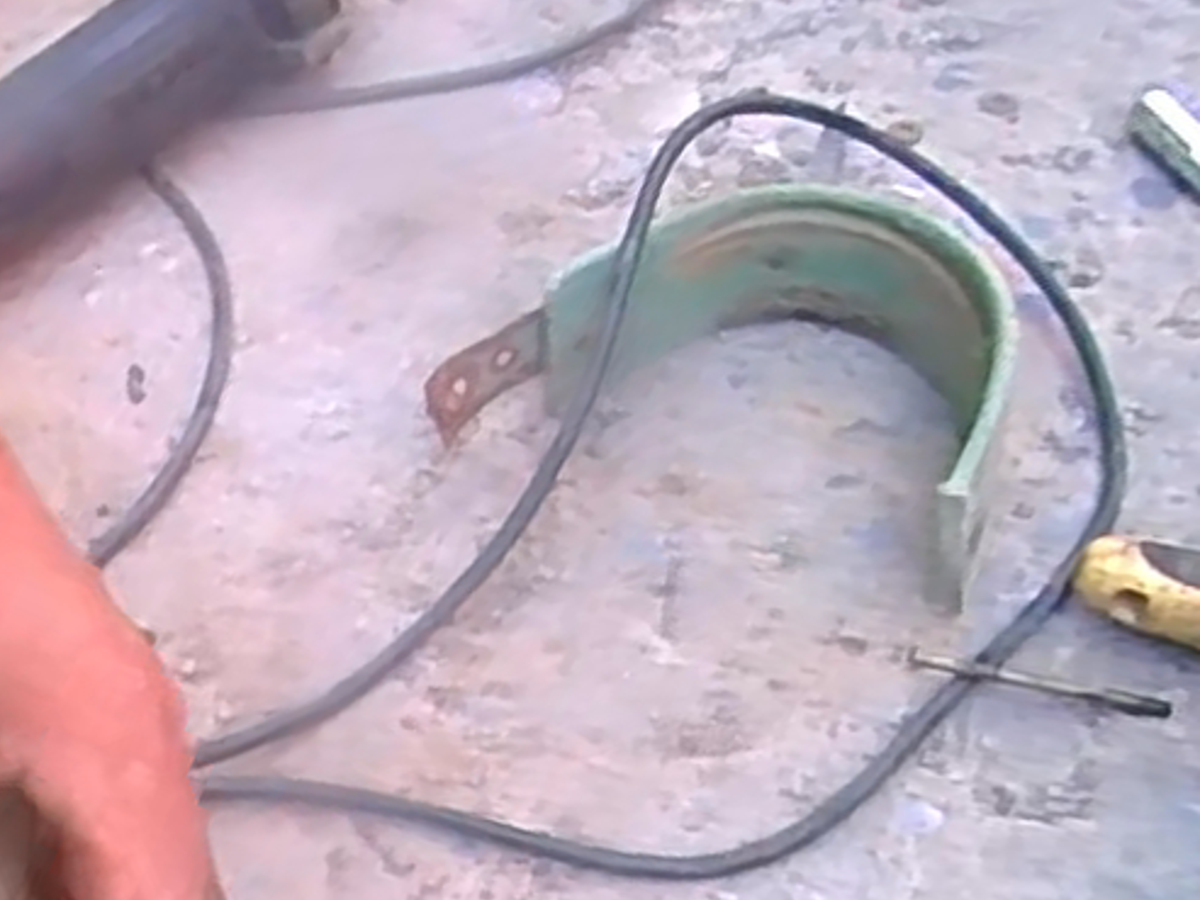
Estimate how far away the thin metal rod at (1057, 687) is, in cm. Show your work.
Edge pixels: (908, 659), (1172, 712)
Real size ≈ 8.6 cm
Size in pixels = √((1172 - 908)² + (712 - 659)²) = 269 px
Focal length ≈ 1630 px
Distance from the camera = focal length × real size / size in pixels = 1630 × 8.6 / 269 = 52.1 cm
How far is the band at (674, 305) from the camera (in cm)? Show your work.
Edge pixels: (426, 382), (974, 562)
Real size ≈ 20.1 cm
Size in pixels = √((974 - 426)² + (562 - 382)²) = 577 px
Distance from the camera = focal length × real size / size in pixels = 1630 × 20.1 / 577 = 56.8 cm
